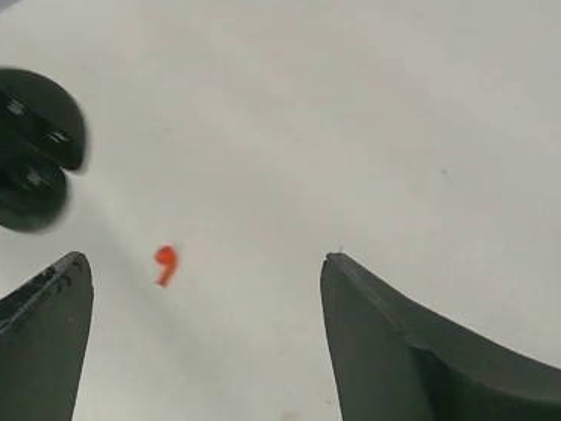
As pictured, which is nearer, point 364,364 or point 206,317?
point 364,364

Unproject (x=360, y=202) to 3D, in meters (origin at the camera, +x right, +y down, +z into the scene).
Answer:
(0.059, -0.007, 0.460)

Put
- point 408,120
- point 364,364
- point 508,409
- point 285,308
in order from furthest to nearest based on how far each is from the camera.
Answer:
point 408,120 → point 285,308 → point 364,364 → point 508,409

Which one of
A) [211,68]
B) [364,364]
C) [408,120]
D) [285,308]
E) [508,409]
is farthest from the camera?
[211,68]

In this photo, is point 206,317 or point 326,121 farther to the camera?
point 326,121

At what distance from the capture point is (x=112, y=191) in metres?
0.49

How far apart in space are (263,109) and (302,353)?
219 mm

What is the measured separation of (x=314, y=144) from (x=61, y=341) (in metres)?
0.39

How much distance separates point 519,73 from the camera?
1.657 feet

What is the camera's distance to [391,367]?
0.10 m

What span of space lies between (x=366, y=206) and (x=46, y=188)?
30.9cm

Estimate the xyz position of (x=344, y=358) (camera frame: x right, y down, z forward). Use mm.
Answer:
(13, 31, 126)

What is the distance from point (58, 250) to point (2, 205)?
12.08 inches

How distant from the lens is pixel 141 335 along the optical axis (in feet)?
1.39

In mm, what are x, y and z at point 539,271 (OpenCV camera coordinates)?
(172, 41, 418)

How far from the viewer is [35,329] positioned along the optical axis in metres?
0.10

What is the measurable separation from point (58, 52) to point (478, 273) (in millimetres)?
454

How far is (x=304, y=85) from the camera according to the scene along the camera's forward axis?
0.53 meters

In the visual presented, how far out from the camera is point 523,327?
40.0cm

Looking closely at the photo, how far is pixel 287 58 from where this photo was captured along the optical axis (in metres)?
0.55

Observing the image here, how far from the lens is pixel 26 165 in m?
0.18

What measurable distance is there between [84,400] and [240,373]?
0.11 metres

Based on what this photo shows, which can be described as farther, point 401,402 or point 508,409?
point 401,402
